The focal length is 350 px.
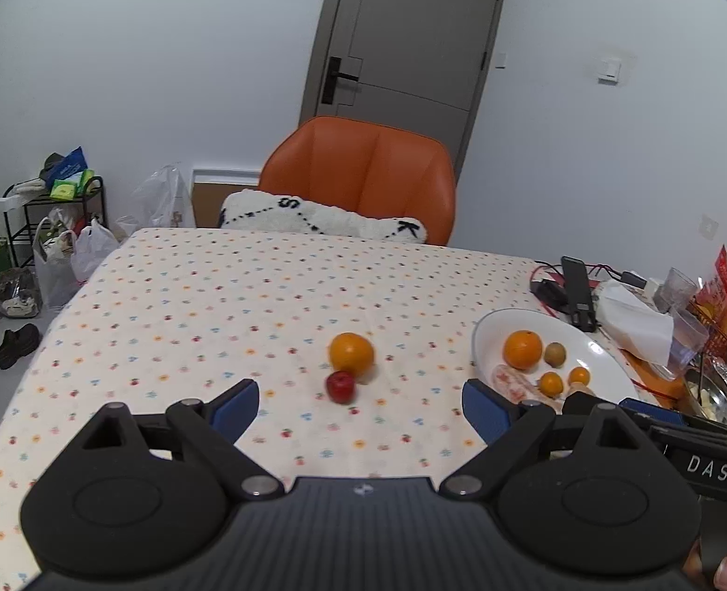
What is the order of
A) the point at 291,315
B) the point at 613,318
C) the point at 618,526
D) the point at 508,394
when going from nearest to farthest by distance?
the point at 618,526, the point at 508,394, the point at 291,315, the point at 613,318

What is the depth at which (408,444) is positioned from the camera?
23.9cm

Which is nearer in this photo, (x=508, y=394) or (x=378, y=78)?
(x=508, y=394)

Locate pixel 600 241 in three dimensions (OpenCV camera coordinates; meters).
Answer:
(0.763, -0.178, 0.923)

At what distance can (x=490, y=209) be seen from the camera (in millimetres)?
1514

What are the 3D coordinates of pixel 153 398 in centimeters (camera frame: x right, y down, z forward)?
(-15.9, 7.7, 22.0)

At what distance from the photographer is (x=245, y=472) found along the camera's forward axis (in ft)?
0.206

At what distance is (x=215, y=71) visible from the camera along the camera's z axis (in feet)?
4.041

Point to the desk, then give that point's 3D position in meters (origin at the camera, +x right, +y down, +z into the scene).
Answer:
[178,306], at (-0.186, 0.010, 0.316)

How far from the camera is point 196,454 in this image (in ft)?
0.229

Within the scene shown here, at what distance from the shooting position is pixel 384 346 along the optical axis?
330 mm

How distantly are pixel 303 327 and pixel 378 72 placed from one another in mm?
1523

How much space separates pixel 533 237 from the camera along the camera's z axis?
124.0 centimetres

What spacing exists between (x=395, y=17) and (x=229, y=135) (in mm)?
972

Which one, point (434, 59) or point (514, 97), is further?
point (434, 59)

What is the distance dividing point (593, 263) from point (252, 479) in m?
1.191

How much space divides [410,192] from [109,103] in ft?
5.020

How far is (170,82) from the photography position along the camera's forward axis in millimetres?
1191
